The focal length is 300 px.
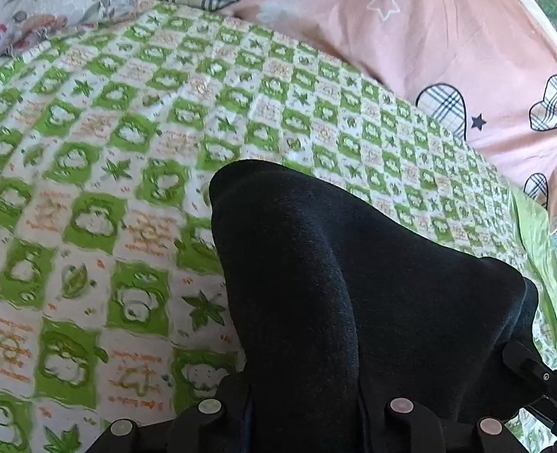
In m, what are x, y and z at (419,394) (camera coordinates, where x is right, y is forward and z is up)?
(0.062, 0.107, -0.073)

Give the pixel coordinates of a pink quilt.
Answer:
(409, 17)

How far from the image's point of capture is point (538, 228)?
0.610 metres

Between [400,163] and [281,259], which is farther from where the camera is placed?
[400,163]

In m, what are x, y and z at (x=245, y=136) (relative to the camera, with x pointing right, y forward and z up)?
(-0.034, 0.291, 0.090)

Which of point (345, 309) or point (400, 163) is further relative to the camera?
point (400, 163)

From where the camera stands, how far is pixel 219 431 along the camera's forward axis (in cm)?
6.5

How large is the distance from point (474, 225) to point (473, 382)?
1.312ft

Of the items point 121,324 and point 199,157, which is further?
point 199,157

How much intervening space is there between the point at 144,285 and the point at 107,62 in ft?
0.869

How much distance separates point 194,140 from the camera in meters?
0.258

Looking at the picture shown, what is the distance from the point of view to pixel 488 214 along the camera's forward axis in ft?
1.600

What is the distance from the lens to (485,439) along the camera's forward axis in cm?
4.9

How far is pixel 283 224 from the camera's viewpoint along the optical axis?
0.110 metres

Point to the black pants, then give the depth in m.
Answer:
[336, 295], 0.098 m

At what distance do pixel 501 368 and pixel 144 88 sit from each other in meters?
0.387

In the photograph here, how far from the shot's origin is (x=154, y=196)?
0.207m

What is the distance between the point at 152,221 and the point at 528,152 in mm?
896

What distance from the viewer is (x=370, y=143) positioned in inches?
16.10
